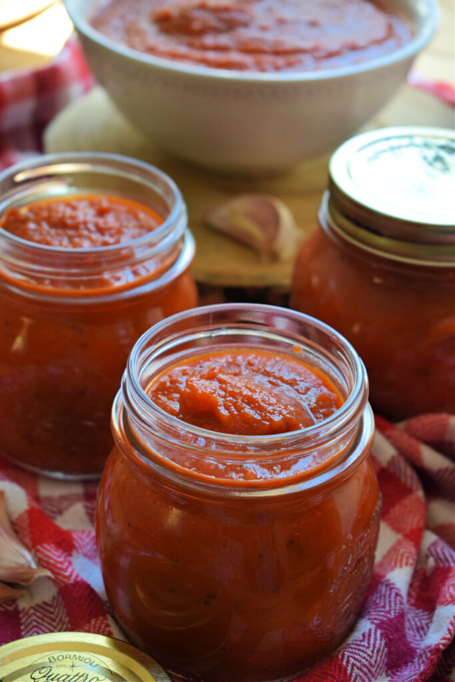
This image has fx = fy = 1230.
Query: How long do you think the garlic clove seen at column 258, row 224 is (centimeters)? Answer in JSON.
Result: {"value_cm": 3.7}
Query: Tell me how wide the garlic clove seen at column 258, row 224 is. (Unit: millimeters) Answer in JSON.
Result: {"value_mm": 22}
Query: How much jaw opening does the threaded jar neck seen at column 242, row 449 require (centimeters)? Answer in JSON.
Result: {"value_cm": 6.8}
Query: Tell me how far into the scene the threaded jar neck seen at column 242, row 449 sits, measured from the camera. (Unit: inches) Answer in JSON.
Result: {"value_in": 12.3}
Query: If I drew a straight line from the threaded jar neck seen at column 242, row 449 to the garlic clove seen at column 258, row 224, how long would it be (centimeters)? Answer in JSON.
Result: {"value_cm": 19.8}
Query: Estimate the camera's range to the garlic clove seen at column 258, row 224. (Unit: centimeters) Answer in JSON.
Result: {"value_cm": 49.6}
